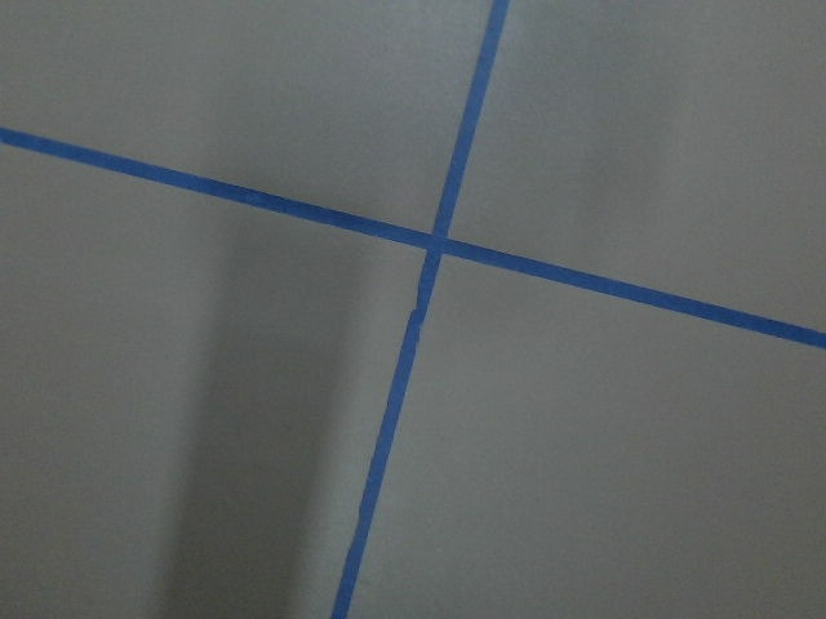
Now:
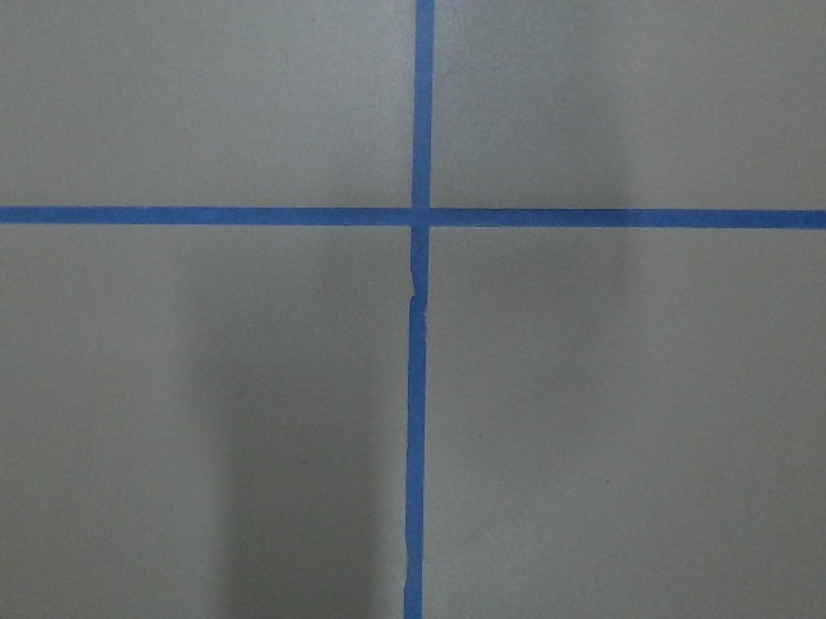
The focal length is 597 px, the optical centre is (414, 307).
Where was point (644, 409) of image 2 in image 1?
[582, 448]
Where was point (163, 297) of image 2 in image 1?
[199, 258]
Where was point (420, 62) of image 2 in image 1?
[468, 110]
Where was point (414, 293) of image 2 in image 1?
[416, 307]
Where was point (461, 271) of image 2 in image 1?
[460, 298]
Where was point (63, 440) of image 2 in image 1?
[85, 360]
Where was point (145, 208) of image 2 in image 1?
[200, 176]
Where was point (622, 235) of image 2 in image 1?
[602, 301]
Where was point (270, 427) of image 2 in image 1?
[267, 390]
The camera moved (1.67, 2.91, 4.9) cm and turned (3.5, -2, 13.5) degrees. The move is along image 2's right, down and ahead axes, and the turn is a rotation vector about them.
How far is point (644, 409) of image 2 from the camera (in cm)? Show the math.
In image 1: (582, 448)
Lens distortion: small
Without the rotation = (582, 448) rotated by (-3.5, 2, -13.5) degrees = (641, 442)
Disparity in y = 442 - 409 = 33 px
Pixels from centre = 442 - 307 = 135 px
Depth = (focal length · move down - pixels from centre · move ahead) / disparity = (597 · 2.91 - 135 · 4.9) / 33 = (1737.27 - 661.5) / 33 = 1075.77 / 33 = 32.6 cm
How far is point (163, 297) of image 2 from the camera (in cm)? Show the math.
In image 1: (199, 258)
Lens distortion: small
Without the rotation = (199, 258) rotated by (-3.5, 2, -13.5) degrees = (221, 343)
Disparity in x = 221 - 163 = 58 px
Pixels from centre = 221 - 414 = -193 px
Depth = (focal length · move right - pixels from centre · move ahead) / disparity = (597 · 1.67 - (-193) · 4.9) / 58 = (996.99 - (-945.7)) / 58 = 1942.69 / 58 = 33.5 cm
